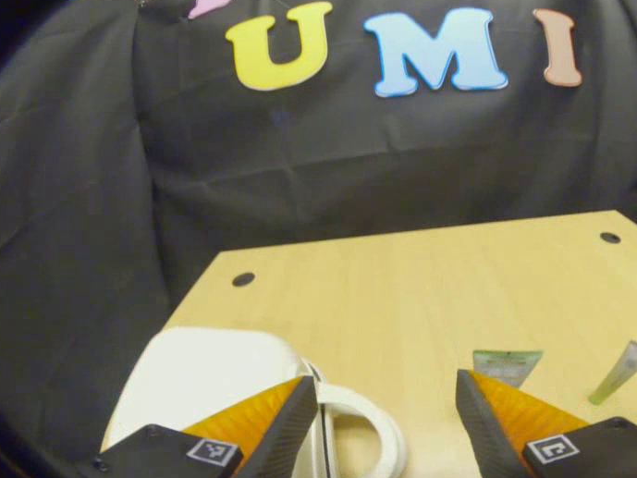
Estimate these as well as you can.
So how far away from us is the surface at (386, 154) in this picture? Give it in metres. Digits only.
0.903

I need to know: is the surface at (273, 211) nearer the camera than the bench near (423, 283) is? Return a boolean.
false

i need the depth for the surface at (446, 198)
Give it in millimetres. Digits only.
913

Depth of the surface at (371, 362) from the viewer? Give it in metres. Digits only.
0.388

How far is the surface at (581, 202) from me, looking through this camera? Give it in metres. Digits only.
0.778

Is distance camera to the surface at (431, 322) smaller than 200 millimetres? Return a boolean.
false

